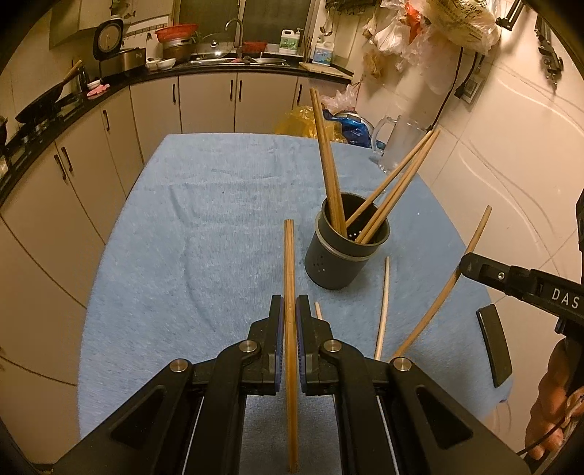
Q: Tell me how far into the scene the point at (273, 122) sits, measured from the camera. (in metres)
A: approximately 1.330 metres
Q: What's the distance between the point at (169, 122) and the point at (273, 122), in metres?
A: approximately 0.706 metres
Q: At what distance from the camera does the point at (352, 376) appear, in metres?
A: approximately 0.062 metres
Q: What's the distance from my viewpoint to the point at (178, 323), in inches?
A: approximately 8.8 inches
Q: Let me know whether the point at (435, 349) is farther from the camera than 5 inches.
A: yep
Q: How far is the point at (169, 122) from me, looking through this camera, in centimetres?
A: approximately 117.7 centimetres
